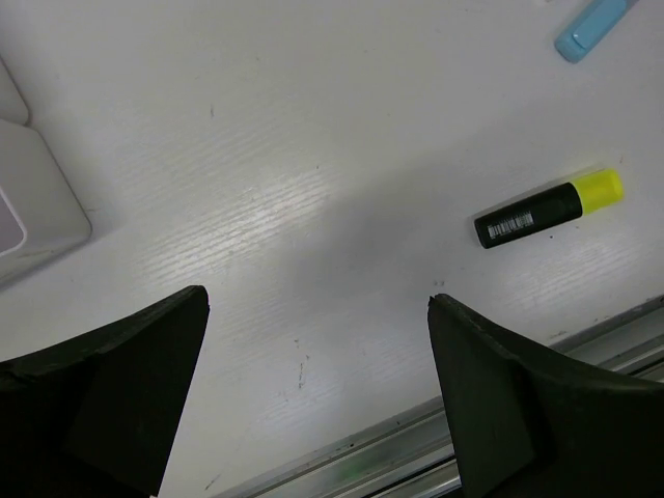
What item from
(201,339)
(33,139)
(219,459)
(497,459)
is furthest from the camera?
(219,459)

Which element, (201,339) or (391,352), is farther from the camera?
(391,352)

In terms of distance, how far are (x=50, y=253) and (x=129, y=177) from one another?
0.248ft

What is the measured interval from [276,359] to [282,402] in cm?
3.5

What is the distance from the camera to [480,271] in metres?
0.310

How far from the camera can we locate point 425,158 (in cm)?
30.1

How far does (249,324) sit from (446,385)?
21.4 cm

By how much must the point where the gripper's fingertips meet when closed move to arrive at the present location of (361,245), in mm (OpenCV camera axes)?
(28, -22, 158)

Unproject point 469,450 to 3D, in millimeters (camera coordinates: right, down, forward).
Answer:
(35, 51, 104)

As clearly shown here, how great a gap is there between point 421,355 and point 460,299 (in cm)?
5.3

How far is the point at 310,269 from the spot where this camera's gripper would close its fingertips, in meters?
0.160

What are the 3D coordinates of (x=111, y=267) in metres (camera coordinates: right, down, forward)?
(-0.168, 0.011, 0.308)

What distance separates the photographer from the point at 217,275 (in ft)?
1.014

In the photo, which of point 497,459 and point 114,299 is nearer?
point 497,459

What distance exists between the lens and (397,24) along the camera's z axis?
29.2 centimetres

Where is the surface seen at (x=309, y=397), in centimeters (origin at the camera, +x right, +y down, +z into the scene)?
(-1.8, 11.4, 32.0)

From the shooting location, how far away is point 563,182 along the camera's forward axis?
0.304 m

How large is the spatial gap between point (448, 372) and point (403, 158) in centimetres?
20.9

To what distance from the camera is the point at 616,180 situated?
0.951 ft

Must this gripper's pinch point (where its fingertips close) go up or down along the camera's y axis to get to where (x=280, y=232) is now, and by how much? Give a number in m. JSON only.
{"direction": "up", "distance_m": 0.031}

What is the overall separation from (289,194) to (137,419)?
0.726 feet

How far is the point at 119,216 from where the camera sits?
0.304 meters

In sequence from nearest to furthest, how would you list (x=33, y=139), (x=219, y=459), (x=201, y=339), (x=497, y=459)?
(x=497, y=459), (x=201, y=339), (x=33, y=139), (x=219, y=459)

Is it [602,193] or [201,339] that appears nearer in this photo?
[201,339]

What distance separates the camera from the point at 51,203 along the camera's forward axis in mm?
269

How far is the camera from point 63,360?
80 millimetres

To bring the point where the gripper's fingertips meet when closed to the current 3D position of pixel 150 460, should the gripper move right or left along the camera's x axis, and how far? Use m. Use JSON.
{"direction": "left", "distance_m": 0.042}
